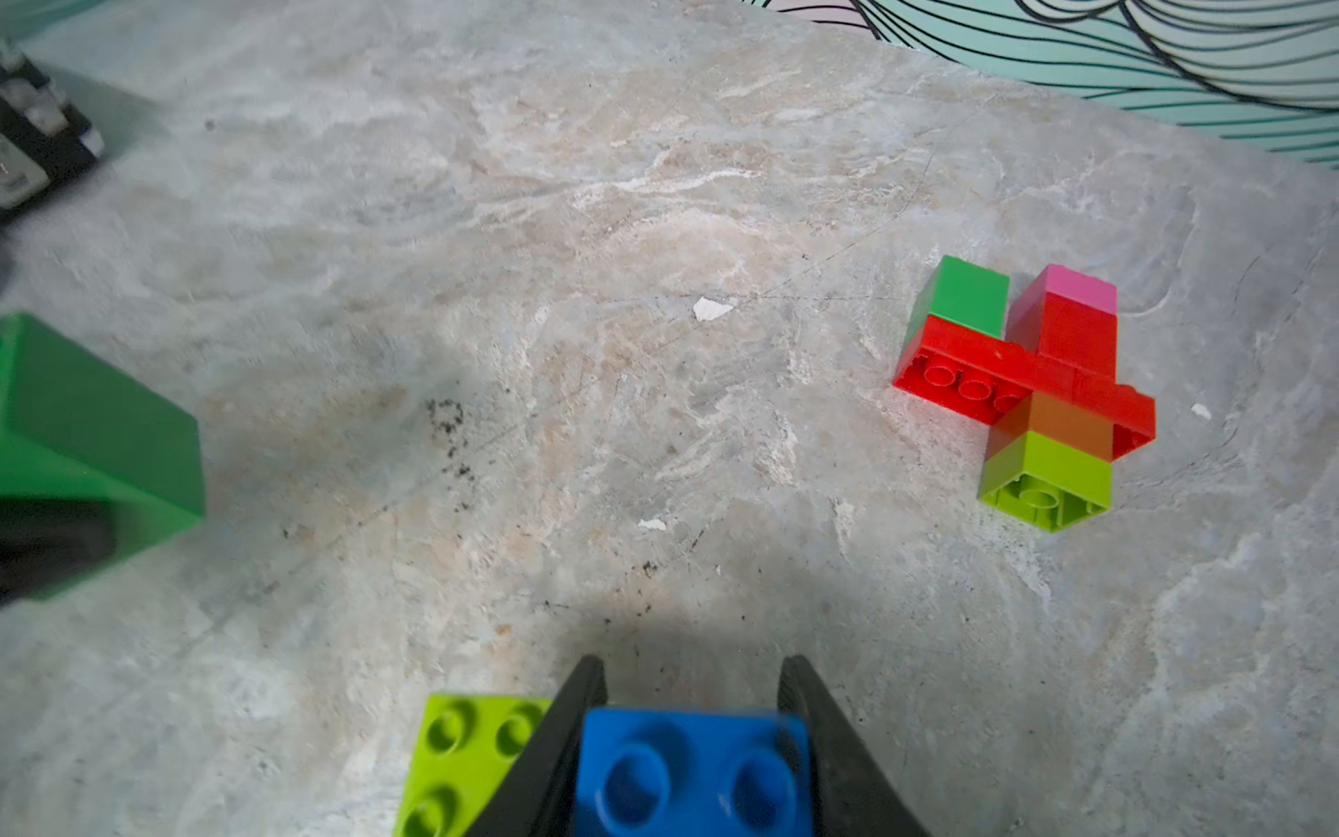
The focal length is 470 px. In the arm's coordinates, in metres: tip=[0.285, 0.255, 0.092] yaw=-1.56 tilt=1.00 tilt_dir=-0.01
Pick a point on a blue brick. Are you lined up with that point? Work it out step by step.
Blue brick: pixel (676, 774)
Spot straight below the gripper: (675, 696)
Offset right in the picture ~ -0.002 m
Offset up in the picture ~ -0.012 m
Picture right, in the arm's axes = (cos(yaw), sin(yaw)) = (cos(-1.56), sin(-1.56)) = (0.011, -1.000)
Picture up, in the arm's axes = (-sin(yaw), cos(yaw)) = (1.000, 0.011)
Move = offset right * picture right + offset up * picture up = -0.002 * (0.011, -1.000) + (-0.012) * (1.000, 0.011) = (-0.012, 0.002) m
Goal = tip + move = (0.285, 0.255) + (-0.012, 0.002) = (0.273, 0.257) m
Distance to move = sqrt((-0.012)**2 + 0.002**2) = 0.012 m
Lined up (within 0.02 m)? 0.012 < 0.02, so yes
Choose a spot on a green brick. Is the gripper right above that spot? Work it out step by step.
Green brick: pixel (1048, 483)
Spot straight below the gripper: (675, 696)
Offset right in the picture ~ 0.149 m
Offset up in the picture ~ 0.071 m
Picture right, in the arm's axes = (cos(yaw), sin(yaw)) = (cos(-1.56), sin(-1.56)) = (0.011, -1.000)
Picture up, in the arm's axes = (-sin(yaw), cos(yaw)) = (1.000, 0.011)
Move = offset right * picture right + offset up * picture up = 0.149 * (0.011, -1.000) + 0.071 * (1.000, 0.011) = (0.073, -0.148) m
Goal = tip + move = (0.285, 0.255) + (0.073, -0.148) = (0.358, 0.107) m
Distance to move = sqrt(0.073**2 + (-0.148)**2) = 0.165 m
Lined up (within 0.02 m)? 0.165 >= 0.02, so no
